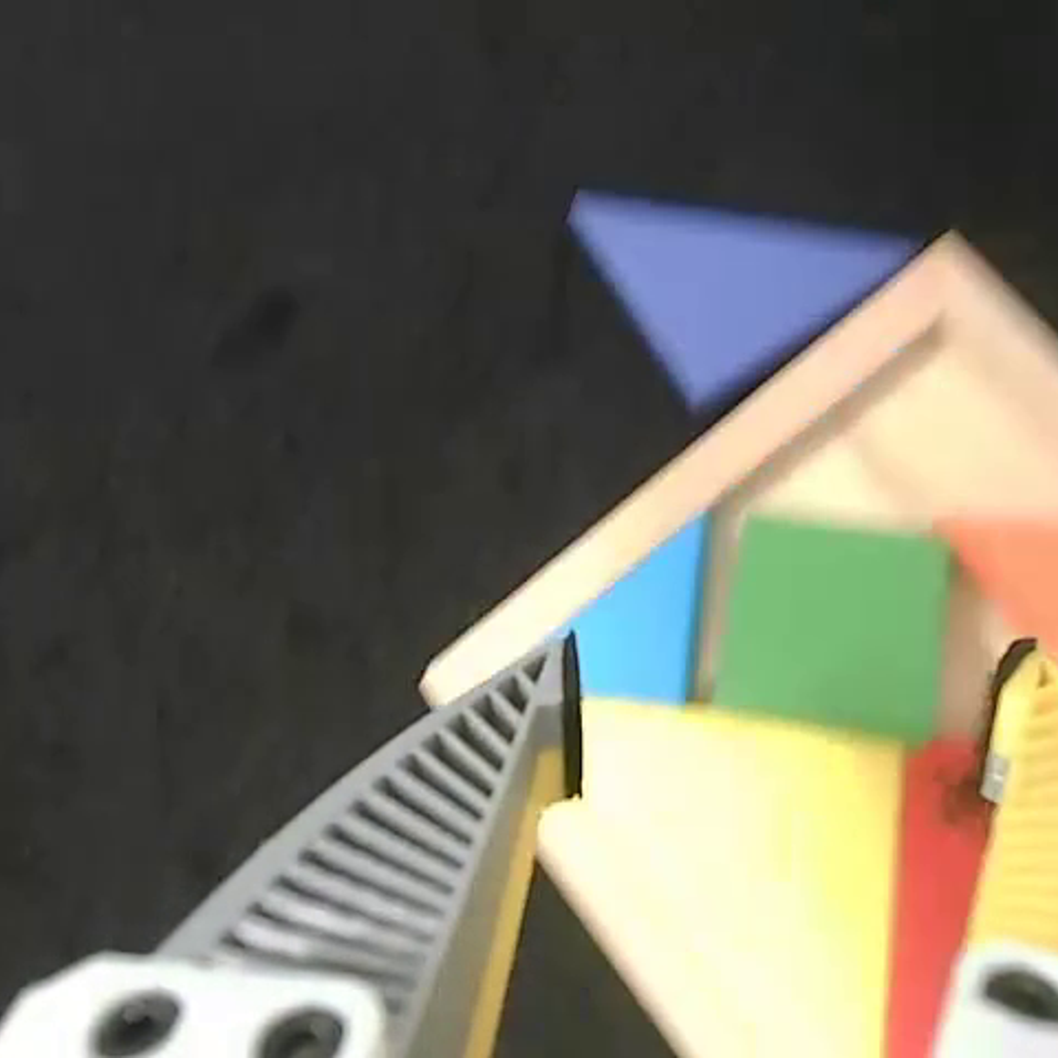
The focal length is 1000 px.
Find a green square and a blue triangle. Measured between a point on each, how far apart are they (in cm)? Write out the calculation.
Green square: pixel (834, 638), depth ≈ 17.1 cm
Blue triangle: pixel (638, 638), depth ≈ 17.6 cm
Gap in the image plane ≈ 3.3 cm
Depth gap = 17.6 - 17.1 = 0.5 cm
Total distance = √(gap in the image plane² + depth gap²) = √(3.3² + 0.5²) = 3.3 cm
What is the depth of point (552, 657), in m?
0.118
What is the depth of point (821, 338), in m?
0.182
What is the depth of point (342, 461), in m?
0.195
